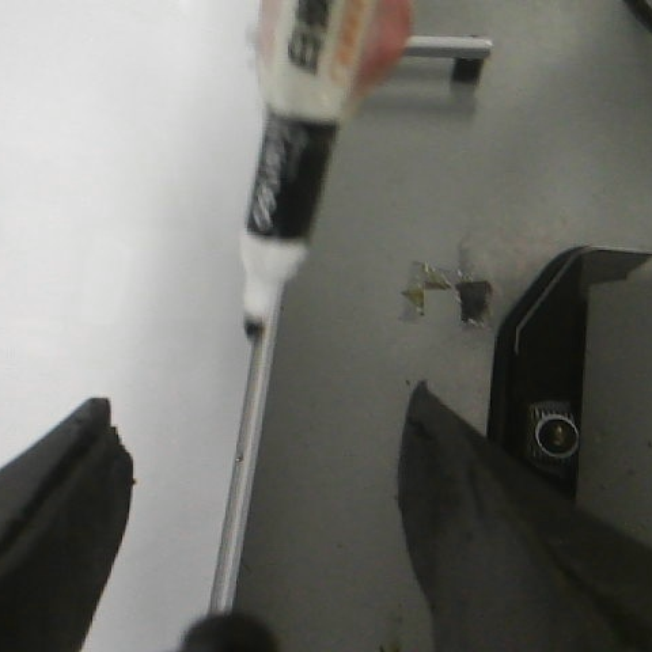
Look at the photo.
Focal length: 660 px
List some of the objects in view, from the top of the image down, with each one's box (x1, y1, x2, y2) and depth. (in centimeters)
black plastic part: [451, 58, 485, 84]; 113.7 cm
black plastic part: [456, 281, 493, 323]; 106.6 cm

